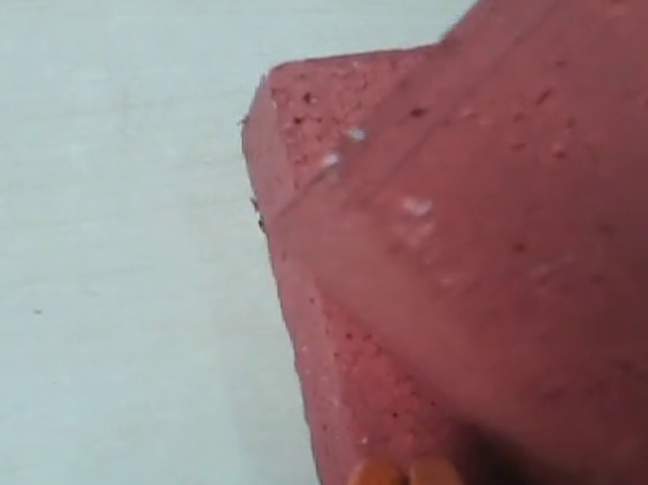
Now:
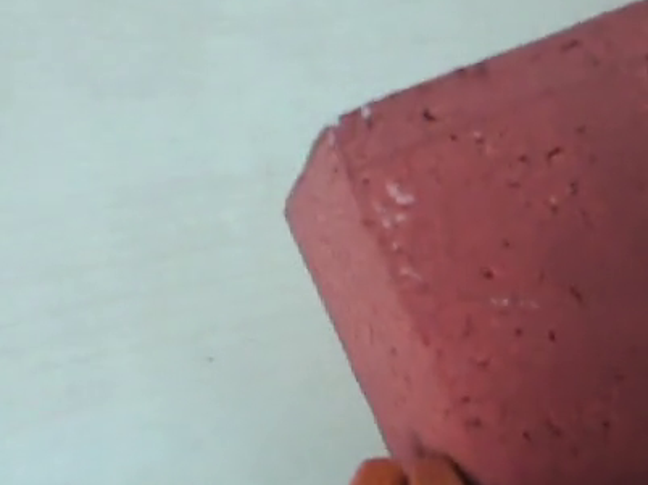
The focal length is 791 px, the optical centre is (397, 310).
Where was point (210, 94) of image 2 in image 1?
[57, 5]
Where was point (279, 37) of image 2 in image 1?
out of view
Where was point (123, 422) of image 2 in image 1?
out of view
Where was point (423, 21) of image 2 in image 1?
out of view
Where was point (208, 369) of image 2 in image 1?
[35, 323]
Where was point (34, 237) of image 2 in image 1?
out of view
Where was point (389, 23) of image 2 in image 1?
out of view
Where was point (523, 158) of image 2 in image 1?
moved
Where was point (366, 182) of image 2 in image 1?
moved
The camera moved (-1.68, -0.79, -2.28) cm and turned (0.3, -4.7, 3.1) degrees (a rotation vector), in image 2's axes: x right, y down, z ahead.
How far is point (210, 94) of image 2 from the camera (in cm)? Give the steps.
Same point in image 1: (57, 5)
Lens distortion: small
Corrected for the turn = (57, 5) rotated by (-0.3, 4.7, -3.1) degrees = (117, 36)
Shift in x = 117 - 210 = -93 px
Pixels from centre = 117 - 397 = -280 px
Depth = (focal length · move right - pixels from centre · move ahead) / shift = (791 · (-1.68) - (-280) · (-2.28)) / (-93) = (-1328.88 - 638.4) / (-93) = -1967.28 / (-93) = 21.2 cm
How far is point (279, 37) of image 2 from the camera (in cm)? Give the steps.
Same point in image 1: out of view, so can't triangulate
Depth by eye ≈ 22.7 cm
